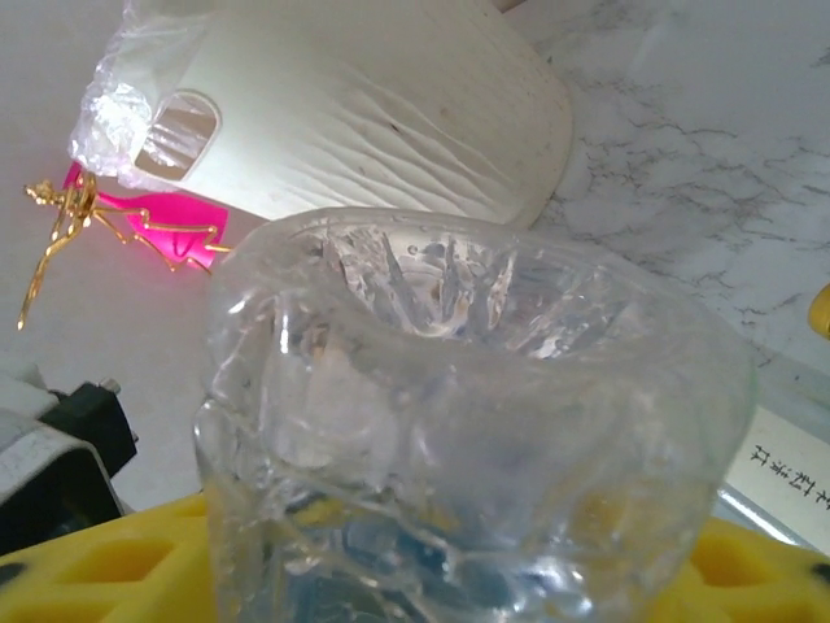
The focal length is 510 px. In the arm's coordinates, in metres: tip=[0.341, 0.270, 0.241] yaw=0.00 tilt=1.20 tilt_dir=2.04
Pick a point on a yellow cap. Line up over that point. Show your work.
Yellow cap: pixel (820, 310)
Going straight down, the gripper lands at: (822, 579)
Error right in the picture ≈ 0.045 m
Error up in the picture ≈ 0.098 m
Picture right, in the arm's axes = (cos(yaw), sin(yaw)) = (cos(0.00), sin(0.00)) = (1.000, 0.000)
Picture up, in the arm's axes = (-sin(yaw), cos(yaw)) = (0.000, 1.000)
Move = error right · picture right + error up · picture up = 0.045 · (1.000, 0.000) + 0.098 · (0.000, 1.000) = (0.045, 0.098) m
New position = tip + move = (0.341, 0.270) + (0.045, 0.098) = (0.386, 0.368) m
Length of the move = √(0.045² + 0.098²) = 0.108 m
Already lined up (within 0.02 m)? 0.108 ≥ 0.02, so no
